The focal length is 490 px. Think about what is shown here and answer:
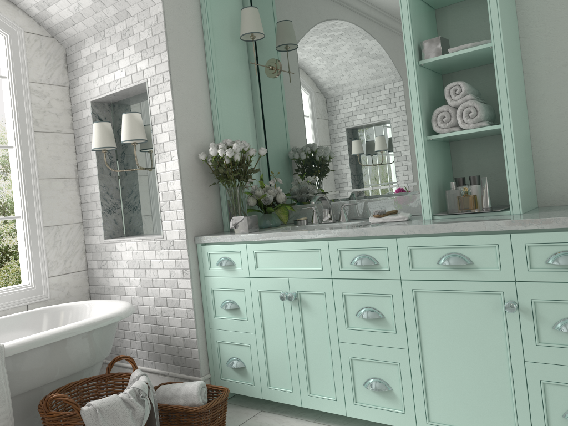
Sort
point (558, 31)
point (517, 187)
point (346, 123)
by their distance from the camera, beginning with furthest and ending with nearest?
point (346, 123) > point (558, 31) > point (517, 187)

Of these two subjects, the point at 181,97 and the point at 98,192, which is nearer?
the point at 181,97

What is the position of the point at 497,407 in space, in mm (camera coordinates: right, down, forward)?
(973, 978, 2236)

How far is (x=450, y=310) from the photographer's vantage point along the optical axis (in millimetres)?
2340

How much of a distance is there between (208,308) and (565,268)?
7.05ft

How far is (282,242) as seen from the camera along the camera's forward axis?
116 inches

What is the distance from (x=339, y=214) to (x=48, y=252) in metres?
2.23

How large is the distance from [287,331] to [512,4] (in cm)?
223

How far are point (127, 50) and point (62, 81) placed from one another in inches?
31.3

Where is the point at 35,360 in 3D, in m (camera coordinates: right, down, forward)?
(-1.31, 0.89, 2.59)

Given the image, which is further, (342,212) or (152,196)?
(152,196)

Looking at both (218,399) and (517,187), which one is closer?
(517,187)

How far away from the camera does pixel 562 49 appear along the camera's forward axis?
2.63 m

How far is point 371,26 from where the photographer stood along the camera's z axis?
327 centimetres

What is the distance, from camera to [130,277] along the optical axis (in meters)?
3.67

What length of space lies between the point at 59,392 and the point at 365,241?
5.81 ft

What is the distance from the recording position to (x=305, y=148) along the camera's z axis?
11.9 ft

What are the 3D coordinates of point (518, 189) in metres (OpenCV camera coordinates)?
(1.14, -0.01, 2.39)

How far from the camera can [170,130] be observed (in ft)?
10.9

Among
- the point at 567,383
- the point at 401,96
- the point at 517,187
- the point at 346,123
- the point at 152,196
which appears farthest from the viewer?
the point at 152,196

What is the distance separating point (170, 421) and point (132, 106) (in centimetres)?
229

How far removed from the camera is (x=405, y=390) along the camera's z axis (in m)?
2.49

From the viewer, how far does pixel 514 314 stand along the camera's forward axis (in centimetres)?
217
